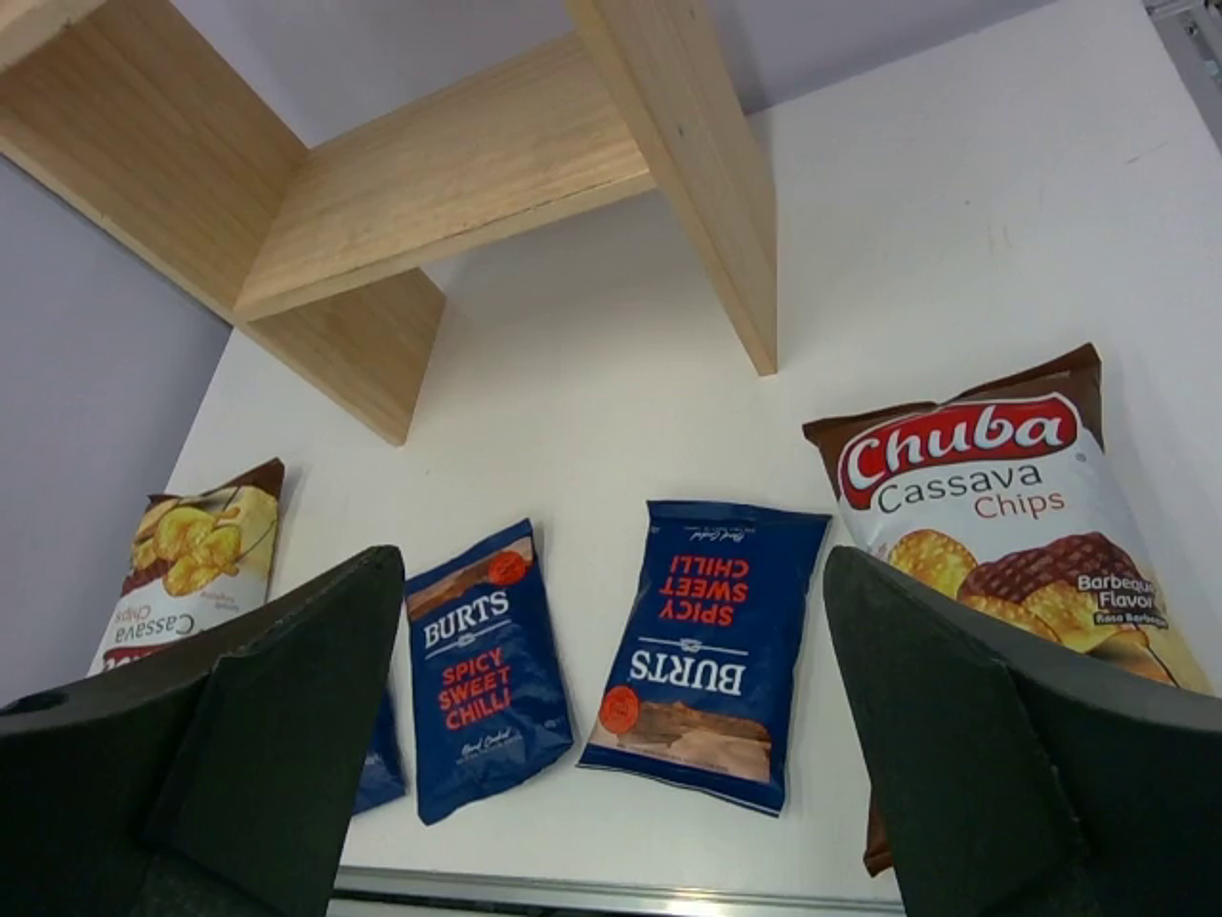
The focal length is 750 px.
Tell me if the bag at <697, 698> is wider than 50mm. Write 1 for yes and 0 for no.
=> 1
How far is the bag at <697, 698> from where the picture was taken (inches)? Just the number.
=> 18.5
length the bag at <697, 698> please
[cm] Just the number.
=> 18.9
